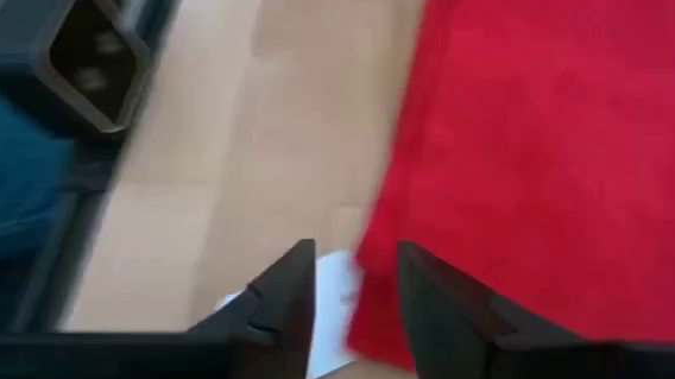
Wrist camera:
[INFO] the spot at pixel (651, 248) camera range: 5.3 inches
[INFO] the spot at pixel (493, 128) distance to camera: 6.2 inches
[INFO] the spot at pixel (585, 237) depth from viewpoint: 5.4 inches
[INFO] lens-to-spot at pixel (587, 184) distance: 5.7 inches
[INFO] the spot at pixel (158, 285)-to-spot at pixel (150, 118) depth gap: 1.2 inches
